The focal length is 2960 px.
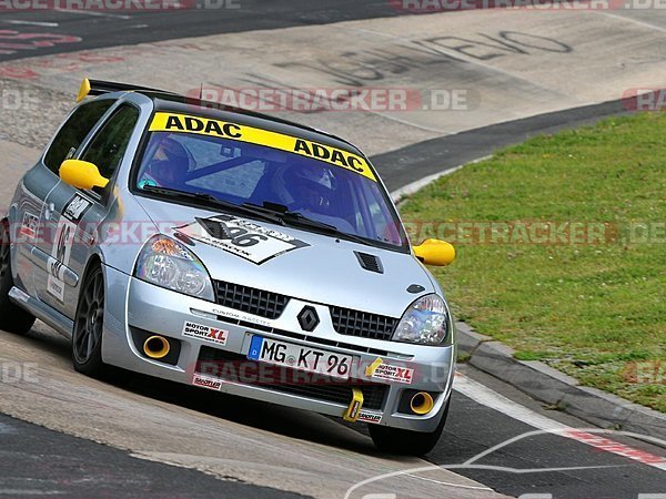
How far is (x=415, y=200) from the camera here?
1277 inches

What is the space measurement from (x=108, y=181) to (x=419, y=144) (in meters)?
23.3

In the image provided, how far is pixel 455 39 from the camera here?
52.3 m

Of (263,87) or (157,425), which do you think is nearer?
(157,425)

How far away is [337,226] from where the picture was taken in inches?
660

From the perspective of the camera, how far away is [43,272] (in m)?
17.7

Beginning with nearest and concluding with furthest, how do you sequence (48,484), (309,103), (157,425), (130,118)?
(48,484) < (157,425) < (130,118) < (309,103)

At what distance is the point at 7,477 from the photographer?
11.0 metres

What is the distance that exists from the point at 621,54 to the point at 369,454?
37586mm

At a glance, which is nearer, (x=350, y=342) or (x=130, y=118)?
(x=350, y=342)

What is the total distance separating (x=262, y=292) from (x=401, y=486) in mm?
1729

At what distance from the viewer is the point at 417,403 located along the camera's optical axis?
15.3 metres

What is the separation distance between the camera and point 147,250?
1511cm

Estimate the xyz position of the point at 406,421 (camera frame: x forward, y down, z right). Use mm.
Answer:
(15270, 892, 381)

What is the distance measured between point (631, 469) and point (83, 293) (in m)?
3.14

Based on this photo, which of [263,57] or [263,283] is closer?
[263,283]

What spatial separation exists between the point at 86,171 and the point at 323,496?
17.2ft

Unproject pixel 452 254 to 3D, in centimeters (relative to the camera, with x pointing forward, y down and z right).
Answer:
(1725, 3, 70)

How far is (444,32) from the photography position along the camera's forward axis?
53.4 m

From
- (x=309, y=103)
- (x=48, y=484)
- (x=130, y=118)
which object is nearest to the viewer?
(x=48, y=484)

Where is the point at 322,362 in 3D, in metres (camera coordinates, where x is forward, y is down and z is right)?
(14.65, 0.56, -0.05)

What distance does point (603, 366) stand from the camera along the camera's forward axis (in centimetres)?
2016

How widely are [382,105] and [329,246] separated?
27.8 meters
